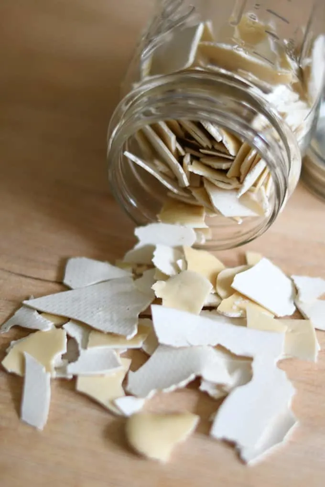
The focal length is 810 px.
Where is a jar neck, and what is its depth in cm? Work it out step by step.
Location: (213, 108)
Opposite edges: (115, 111), (299, 152)
Size in the image = √((299 - 115)² + (152 - 111)²) = 189 px
Physical size ≈ 7.7 cm
Distance from the camera = focal length × physical size / size in the image = 810 × 7.7 / 189 = 33.0 cm
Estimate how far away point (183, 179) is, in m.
0.353
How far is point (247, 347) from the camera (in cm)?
33.3
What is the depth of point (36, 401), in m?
0.325
